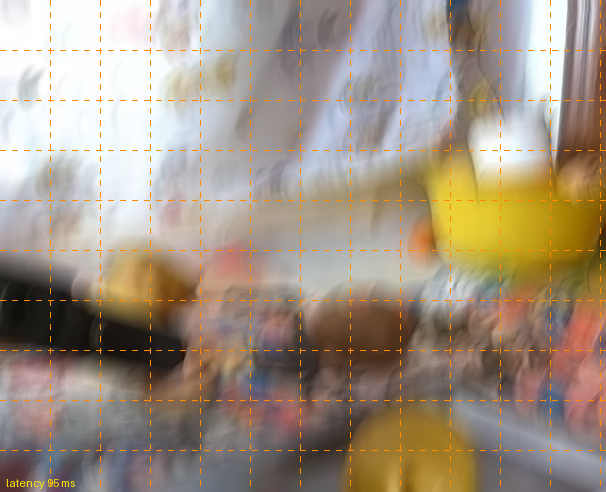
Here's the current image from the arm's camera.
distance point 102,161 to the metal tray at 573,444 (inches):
16.0
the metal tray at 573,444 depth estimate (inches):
11.4
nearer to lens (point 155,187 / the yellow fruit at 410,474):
yellow fruit at 410,474
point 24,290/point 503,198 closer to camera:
point 24,290
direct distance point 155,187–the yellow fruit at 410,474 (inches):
15.1
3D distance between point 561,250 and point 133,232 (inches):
15.7
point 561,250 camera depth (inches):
22.9
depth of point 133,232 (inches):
22.1
